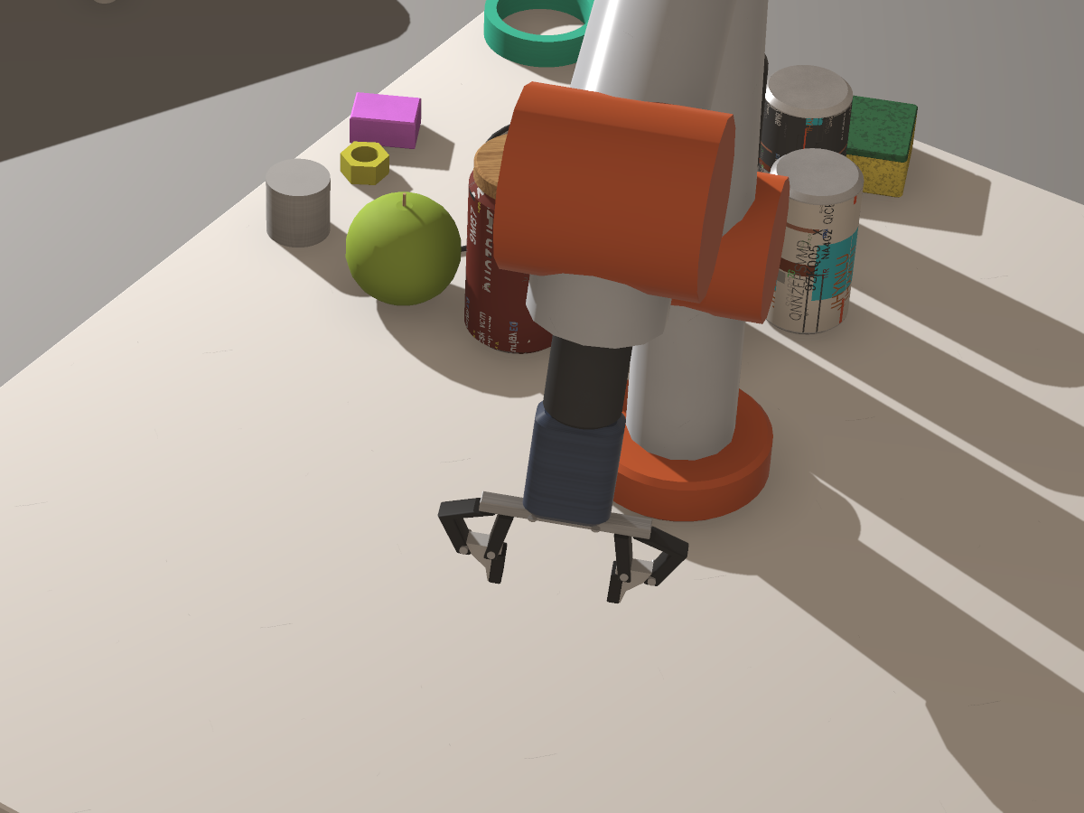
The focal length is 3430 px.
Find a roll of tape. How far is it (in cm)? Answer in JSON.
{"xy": [531, 43], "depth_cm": 269.8}
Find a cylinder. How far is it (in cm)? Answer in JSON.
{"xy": [298, 202], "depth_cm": 248.7}
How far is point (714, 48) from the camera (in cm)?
178.0
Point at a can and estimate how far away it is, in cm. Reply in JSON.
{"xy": [817, 240], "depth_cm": 239.8}
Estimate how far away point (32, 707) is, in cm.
213.0
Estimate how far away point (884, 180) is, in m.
2.582
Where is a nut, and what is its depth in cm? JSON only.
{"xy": [364, 163], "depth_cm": 257.0}
